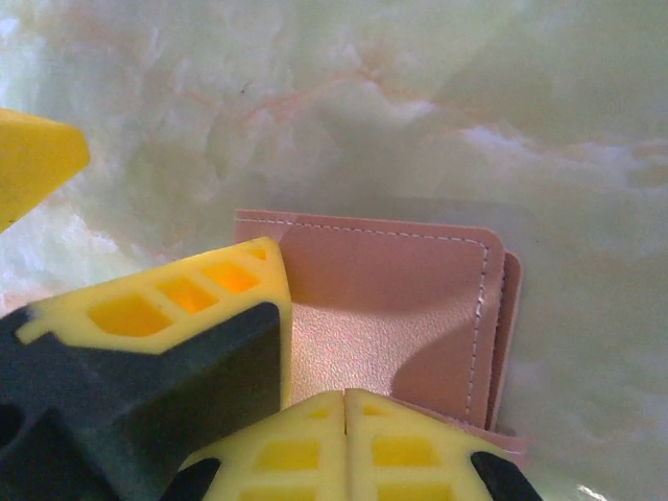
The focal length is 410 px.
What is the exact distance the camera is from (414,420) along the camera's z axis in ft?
0.25

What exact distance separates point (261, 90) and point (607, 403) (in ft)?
0.39

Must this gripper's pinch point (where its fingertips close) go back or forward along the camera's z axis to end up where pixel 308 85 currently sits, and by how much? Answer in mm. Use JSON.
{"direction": "forward", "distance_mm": 22}

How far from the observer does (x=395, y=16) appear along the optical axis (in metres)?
0.10

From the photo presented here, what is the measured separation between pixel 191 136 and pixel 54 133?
4.8 cm

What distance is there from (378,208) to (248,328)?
52 mm

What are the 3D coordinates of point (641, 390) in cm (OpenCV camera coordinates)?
(6.2, 2.9, 8.2)

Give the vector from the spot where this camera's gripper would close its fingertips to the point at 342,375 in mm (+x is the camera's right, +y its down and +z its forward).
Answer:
(0, -4, 14)

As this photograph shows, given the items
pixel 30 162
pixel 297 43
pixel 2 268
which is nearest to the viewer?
pixel 297 43

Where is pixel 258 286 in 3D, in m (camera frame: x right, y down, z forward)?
(-0.016, 0.007, 0.082)

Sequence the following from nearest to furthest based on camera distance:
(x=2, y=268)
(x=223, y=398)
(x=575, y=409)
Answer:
(x=223, y=398) < (x=575, y=409) < (x=2, y=268)

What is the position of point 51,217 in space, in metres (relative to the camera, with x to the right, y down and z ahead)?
(-0.132, -0.016, 0.186)

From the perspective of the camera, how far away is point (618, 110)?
8.0cm

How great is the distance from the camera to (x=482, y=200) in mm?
94

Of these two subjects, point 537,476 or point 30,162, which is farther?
point 30,162

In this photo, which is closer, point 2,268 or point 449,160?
point 449,160

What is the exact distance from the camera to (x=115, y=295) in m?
0.07

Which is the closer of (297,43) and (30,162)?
(297,43)

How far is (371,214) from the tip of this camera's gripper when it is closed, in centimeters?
4.9

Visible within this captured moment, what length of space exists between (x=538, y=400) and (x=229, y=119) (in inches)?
4.60

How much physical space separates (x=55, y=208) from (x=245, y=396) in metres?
0.16

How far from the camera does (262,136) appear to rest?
124 millimetres

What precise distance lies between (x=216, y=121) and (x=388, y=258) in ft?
0.25

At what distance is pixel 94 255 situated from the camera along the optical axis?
172mm

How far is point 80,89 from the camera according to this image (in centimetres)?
16.7

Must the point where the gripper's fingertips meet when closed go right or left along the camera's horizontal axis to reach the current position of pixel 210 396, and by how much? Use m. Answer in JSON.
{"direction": "left", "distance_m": 0.021}

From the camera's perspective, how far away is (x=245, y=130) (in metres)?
0.13
